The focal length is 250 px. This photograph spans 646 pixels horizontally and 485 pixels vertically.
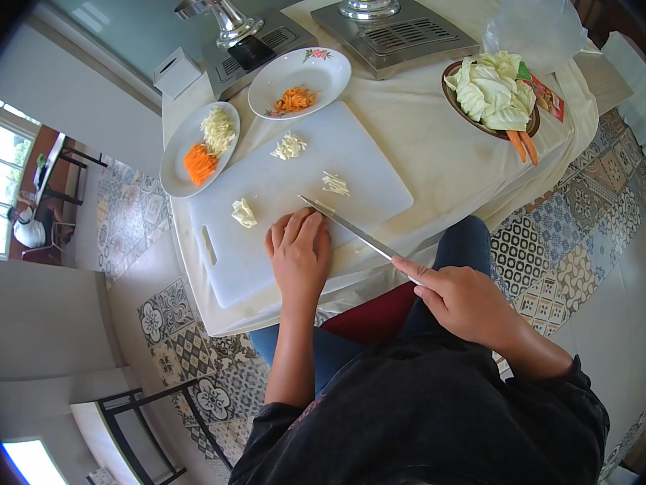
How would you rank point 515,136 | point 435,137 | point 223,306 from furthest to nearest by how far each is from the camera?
point 223,306
point 435,137
point 515,136

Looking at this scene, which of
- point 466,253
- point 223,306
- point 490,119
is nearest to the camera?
point 490,119

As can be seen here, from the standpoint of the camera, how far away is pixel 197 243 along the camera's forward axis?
42.0 cm

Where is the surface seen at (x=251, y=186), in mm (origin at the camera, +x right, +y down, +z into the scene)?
(-121, -96, 403)

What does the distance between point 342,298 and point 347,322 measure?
399mm

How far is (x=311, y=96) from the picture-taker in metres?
0.406

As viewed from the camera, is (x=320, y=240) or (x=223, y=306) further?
(x=223, y=306)

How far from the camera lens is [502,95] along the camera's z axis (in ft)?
0.798

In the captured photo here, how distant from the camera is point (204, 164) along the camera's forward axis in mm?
417

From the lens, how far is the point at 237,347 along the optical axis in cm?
115.9

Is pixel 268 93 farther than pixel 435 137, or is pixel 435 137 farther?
pixel 268 93

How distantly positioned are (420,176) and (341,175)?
120 mm

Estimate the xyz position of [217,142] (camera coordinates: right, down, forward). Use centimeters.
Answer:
(-20.3, -19.2, 41.7)

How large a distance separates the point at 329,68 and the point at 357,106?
0.116m

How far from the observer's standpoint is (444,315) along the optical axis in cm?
23.1

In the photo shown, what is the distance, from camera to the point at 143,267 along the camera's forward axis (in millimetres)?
1468

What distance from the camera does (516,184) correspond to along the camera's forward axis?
0.445 metres

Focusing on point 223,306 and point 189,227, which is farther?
point 189,227

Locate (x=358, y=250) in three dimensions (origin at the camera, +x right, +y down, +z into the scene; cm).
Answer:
(5.0, 1.1, 35.3)

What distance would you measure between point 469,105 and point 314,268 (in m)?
0.333

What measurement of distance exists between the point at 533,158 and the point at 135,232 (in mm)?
2198

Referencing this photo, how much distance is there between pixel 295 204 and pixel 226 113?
27.2 cm

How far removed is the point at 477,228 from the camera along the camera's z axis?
0.542m
